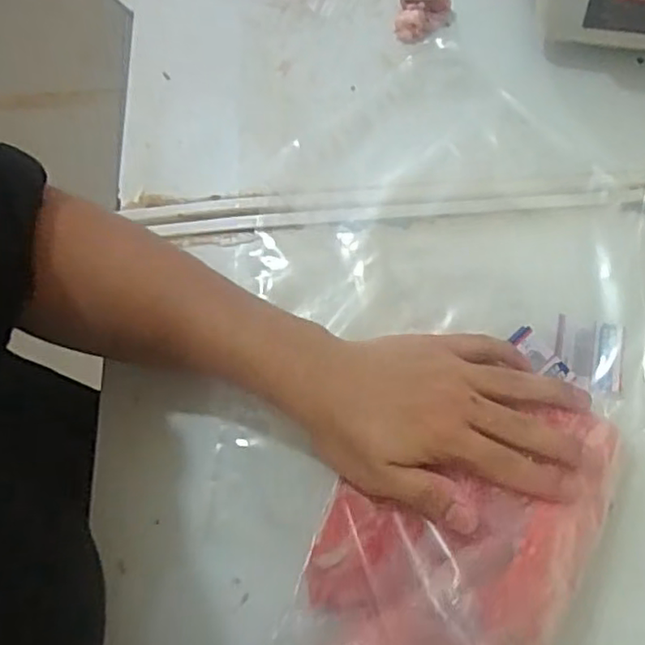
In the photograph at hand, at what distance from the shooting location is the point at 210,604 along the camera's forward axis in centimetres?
43.8

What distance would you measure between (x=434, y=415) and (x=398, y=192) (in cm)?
19.2

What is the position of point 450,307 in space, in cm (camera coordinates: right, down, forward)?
(9.6, -1.3, 46.1)

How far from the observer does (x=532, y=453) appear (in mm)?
391

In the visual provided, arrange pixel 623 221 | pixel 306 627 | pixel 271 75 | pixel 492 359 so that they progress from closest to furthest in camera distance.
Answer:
pixel 306 627
pixel 492 359
pixel 623 221
pixel 271 75

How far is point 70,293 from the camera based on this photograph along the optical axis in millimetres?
431

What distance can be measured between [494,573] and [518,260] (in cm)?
21.9

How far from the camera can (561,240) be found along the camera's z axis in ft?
1.519

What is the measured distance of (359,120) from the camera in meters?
0.515

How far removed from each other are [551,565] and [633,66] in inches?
15.93

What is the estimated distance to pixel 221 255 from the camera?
495 mm

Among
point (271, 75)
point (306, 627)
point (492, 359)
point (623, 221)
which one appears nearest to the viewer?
point (306, 627)

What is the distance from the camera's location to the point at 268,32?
0.549 meters

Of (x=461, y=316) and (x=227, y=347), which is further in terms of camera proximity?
(x=461, y=316)

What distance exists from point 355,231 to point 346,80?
0.465 ft

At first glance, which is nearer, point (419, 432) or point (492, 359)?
point (419, 432)

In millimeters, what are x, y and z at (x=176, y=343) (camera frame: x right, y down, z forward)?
(-87, 10, 420)

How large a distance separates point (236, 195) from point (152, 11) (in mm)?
205

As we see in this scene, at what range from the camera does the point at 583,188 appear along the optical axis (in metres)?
0.474

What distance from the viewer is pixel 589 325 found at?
0.446 m

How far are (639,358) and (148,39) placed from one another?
19.18 inches

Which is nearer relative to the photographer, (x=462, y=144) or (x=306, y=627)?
(x=306, y=627)

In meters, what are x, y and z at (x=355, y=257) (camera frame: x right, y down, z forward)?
(0.027, -0.052, 0.479)
